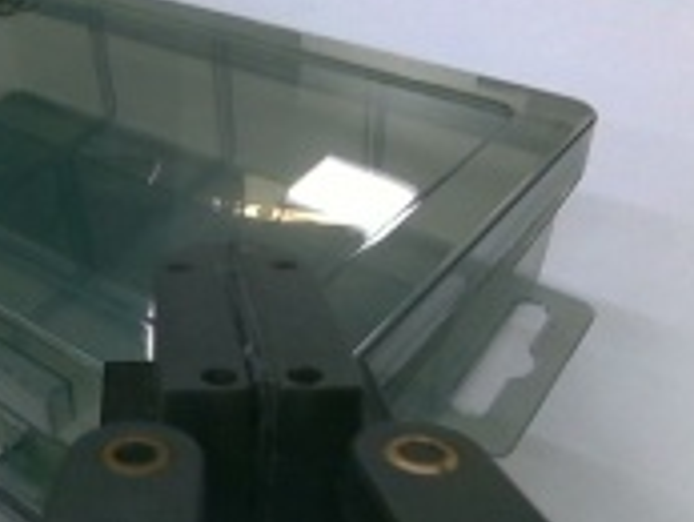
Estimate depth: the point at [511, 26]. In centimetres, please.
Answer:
The camera is 33.5 cm from the point at [511, 26].
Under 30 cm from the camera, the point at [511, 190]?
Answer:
Yes
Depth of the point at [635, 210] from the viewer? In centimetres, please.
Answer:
Somewhere near 25.3 cm.
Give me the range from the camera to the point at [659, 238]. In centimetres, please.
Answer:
Looks like 24.3 cm.
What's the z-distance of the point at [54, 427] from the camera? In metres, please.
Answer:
Estimated at 0.121 m.
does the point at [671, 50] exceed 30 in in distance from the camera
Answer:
No
